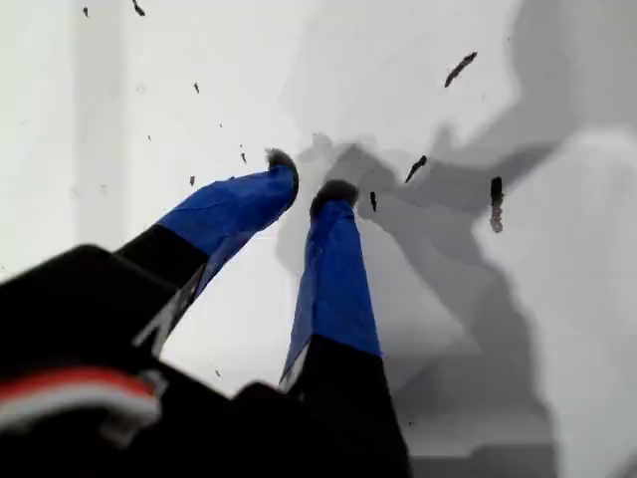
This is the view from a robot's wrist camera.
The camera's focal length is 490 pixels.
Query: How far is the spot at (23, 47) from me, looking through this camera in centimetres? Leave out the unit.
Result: 22.7
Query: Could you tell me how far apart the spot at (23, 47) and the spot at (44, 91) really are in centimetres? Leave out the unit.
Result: 2.2
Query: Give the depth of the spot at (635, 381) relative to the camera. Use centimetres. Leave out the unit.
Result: 13.3
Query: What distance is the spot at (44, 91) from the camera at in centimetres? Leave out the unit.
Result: 22.8
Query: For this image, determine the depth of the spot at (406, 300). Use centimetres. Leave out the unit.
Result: 16.2
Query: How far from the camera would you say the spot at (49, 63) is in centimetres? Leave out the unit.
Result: 22.1
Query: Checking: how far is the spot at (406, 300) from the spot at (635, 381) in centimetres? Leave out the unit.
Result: 6.6
